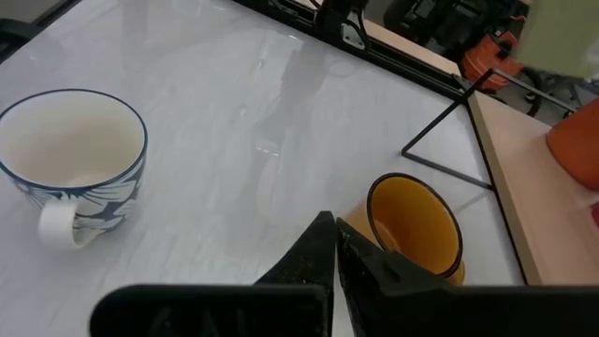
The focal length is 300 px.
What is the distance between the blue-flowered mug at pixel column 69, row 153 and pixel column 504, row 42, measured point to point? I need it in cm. 316.6 centimeters
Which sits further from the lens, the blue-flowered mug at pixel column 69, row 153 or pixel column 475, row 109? Pixel column 475, row 109
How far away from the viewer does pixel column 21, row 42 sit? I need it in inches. 13.7 inches
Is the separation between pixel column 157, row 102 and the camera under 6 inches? No
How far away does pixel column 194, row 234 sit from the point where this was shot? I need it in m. 0.304 meters
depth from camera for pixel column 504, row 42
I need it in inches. 99.6 inches
